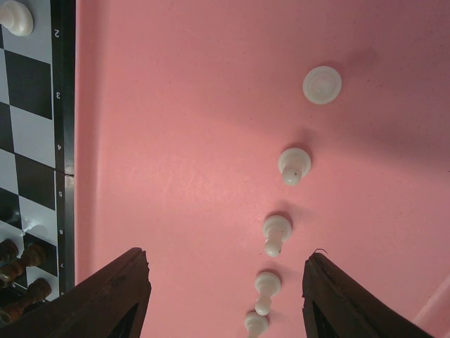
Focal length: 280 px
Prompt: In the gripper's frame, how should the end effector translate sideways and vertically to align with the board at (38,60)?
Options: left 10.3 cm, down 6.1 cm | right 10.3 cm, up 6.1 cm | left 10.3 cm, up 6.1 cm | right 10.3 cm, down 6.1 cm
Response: left 10.3 cm, up 6.1 cm

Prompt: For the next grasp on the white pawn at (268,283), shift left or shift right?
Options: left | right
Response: right

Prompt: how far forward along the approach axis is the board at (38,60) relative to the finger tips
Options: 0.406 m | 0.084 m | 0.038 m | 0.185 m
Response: 0.084 m

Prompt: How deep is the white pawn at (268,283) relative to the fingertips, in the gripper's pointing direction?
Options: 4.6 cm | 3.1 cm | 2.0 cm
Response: 4.6 cm

